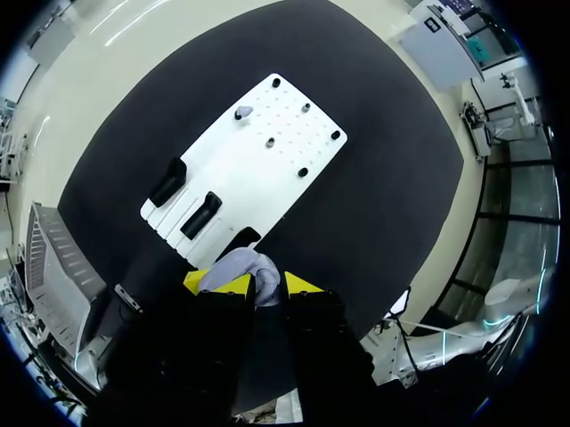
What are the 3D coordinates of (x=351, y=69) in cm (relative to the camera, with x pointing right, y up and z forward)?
(14.9, 26.8, 27.0)

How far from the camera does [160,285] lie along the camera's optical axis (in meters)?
0.229

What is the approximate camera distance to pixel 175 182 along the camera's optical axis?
0.207m

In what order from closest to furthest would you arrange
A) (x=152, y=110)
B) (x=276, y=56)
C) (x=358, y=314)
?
(x=152, y=110)
(x=276, y=56)
(x=358, y=314)

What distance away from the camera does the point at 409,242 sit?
295 mm

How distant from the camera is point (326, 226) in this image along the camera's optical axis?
0.265 metres

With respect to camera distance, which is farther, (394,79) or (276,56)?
(394,79)

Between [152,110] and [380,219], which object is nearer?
[152,110]

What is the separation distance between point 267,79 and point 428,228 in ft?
1.397

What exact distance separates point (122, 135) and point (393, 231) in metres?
0.489

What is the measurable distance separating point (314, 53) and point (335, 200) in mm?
278

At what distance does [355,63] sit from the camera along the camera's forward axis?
0.889 feet

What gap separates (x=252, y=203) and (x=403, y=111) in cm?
36.3

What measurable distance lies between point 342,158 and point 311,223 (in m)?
0.110

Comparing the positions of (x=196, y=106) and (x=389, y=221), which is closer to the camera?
(x=196, y=106)

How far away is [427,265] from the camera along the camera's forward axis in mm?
933

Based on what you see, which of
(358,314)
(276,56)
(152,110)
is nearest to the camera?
(152,110)

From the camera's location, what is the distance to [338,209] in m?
0.268

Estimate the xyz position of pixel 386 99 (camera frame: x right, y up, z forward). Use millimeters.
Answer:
(226, 219, 282)

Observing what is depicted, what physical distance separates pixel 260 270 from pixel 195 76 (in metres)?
0.300

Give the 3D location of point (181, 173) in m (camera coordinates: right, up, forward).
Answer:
(-0.111, 0.041, 0.204)

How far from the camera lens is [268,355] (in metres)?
0.258

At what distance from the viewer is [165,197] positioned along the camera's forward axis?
0.205 metres
